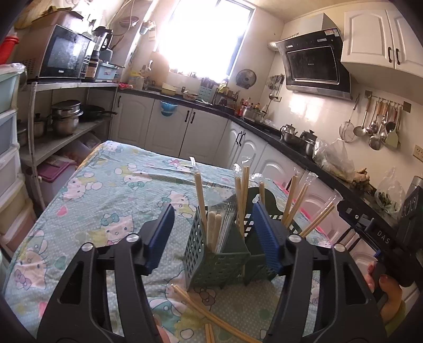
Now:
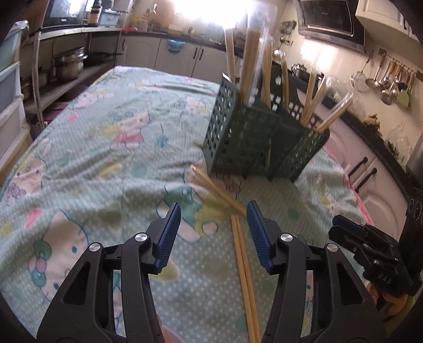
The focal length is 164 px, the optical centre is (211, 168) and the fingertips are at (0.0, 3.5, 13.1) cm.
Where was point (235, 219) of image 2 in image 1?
[209, 327]
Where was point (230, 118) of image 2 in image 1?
[202, 261]
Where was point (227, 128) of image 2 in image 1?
[200, 266]
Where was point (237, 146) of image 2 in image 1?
[211, 273]
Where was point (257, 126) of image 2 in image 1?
[228, 262]
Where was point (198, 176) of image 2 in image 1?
[177, 293]
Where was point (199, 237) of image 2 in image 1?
[178, 340]
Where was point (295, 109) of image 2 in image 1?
[274, 217]
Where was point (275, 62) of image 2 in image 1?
[251, 187]
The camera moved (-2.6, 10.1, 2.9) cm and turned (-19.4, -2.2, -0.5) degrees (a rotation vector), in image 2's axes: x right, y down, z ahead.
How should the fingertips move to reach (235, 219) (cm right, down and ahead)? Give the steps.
Same point in image 1: (209, 327)
Lens distortion: too large to triangulate
Depth by eye: about 17.9 cm
Right of the camera: about 2.8 cm
Down from the camera: about 5.9 cm
From the fingertips = (right, down, depth) - fingertips = (2.8, 5.9, 17.9) - (0.0, 3.5, 13.1) = (2.8, 2.4, 4.8) cm
Between the fingers? no
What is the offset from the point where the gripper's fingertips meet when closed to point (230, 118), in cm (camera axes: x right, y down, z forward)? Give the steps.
Same point in image 1: (202, 261)
Lens distortion: too large to triangulate
Depth by eye: about 16.5 cm
Right of the camera: about 2.0 cm
Down from the camera: about -5.3 cm
From the fingertips = (right, down, depth) - fingertips = (2.0, -5.3, 16.5) - (0.0, 3.5, 13.1) = (2.0, -8.8, 3.4) cm
Between the fingers? no
